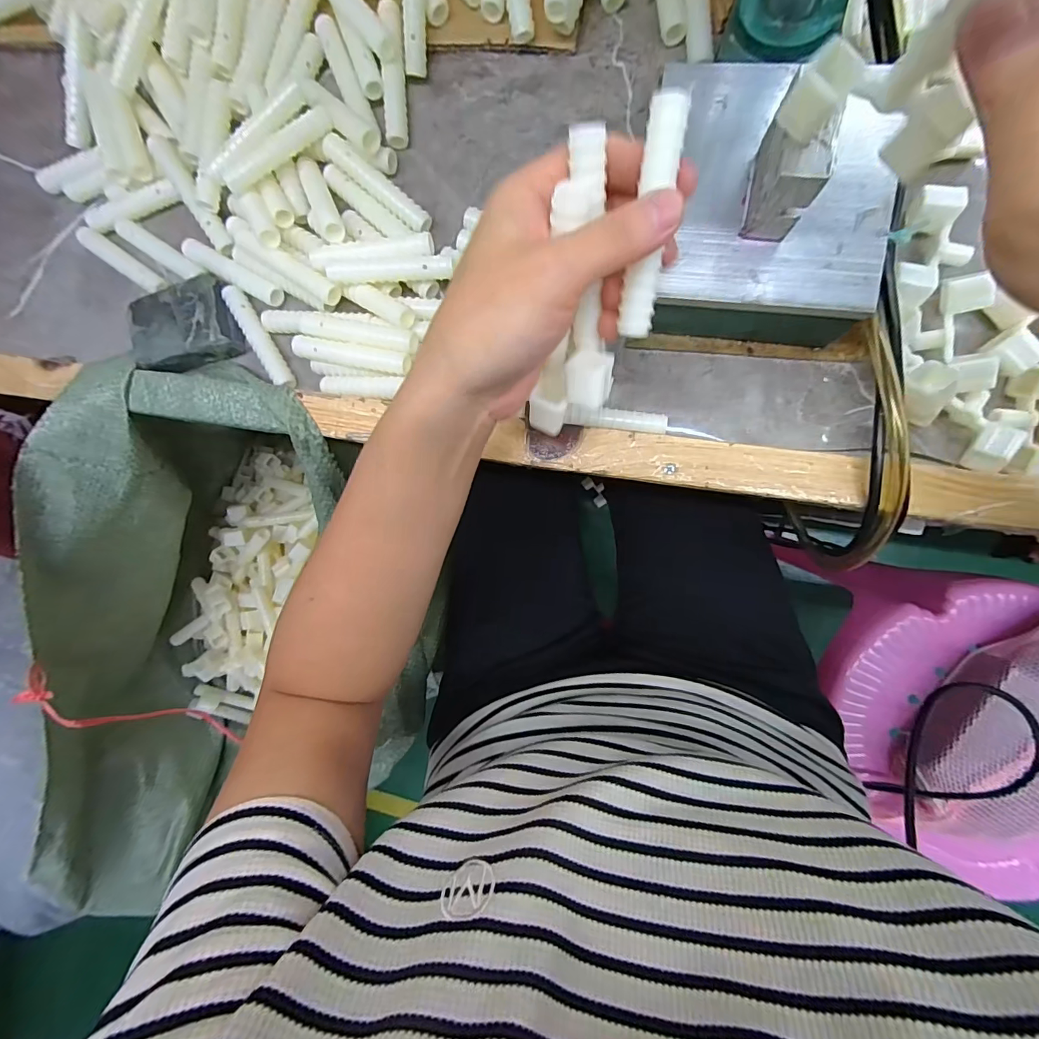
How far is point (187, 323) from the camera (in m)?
0.31
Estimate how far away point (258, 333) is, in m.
0.31
